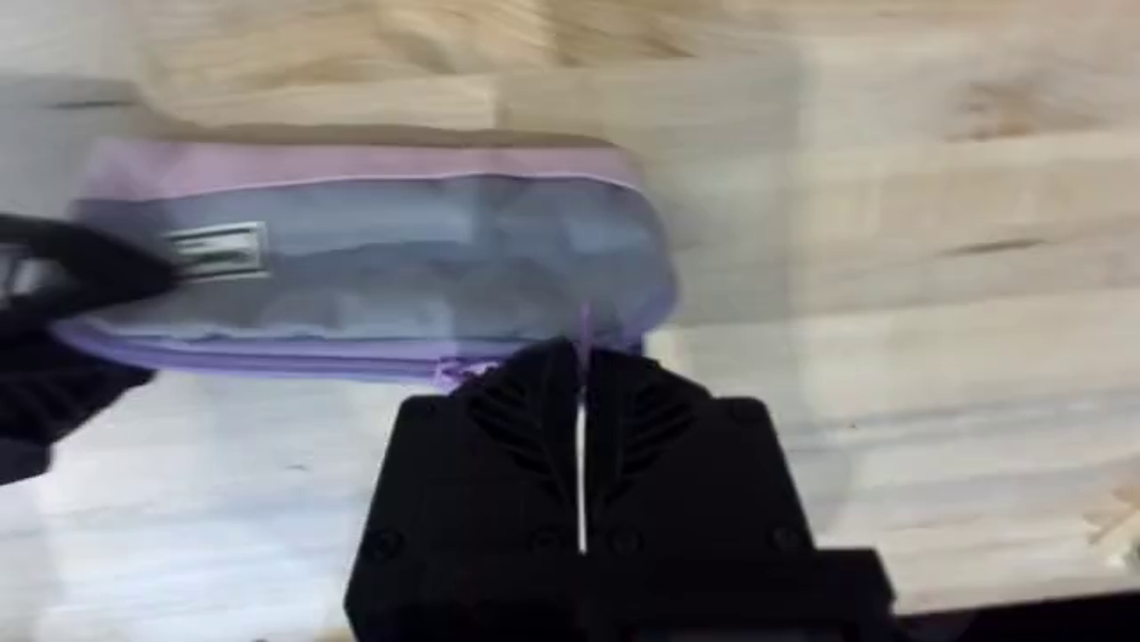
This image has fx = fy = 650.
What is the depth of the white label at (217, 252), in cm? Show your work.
True span ≈ 3.0 cm
Edge pixels: (177, 256), (264, 249)
Span in pixels = √((264 − 177)² + (256 − 249)²) = 87 px
Distance from the camera = focal length × true span ÷ span in pixels = 650 × 3.0 ÷ 87 = 22.4 cm
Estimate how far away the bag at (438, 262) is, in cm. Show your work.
True span ≈ 17.8 cm
Edge pixels: (167, 259), (669, 265)
Span in pixels = √((669 − 167)² + (265 − 259)²) = 502 px
Distance from the camera = focal length × true span ÷ span in pixels = 650 × 17.8 ÷ 502 = 23.0 cm
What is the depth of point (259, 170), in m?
0.237
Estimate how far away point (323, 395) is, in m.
0.343
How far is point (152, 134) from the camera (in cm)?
25.8
